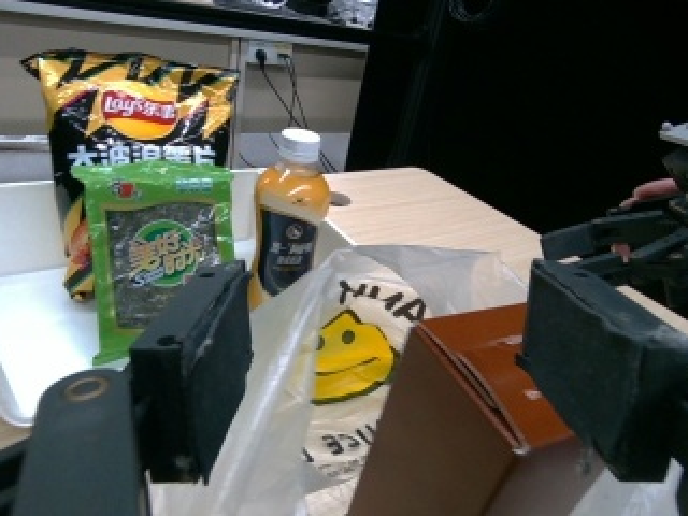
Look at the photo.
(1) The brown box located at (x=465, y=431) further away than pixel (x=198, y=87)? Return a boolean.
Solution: false
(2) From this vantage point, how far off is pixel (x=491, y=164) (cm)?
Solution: 145.4 centimeters
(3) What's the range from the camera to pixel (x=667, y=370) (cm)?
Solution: 6.5 centimeters
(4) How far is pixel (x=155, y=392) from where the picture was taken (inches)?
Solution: 2.7 inches
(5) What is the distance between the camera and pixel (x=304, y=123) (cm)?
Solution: 187.0 centimeters
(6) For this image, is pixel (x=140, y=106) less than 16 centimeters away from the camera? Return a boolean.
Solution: false
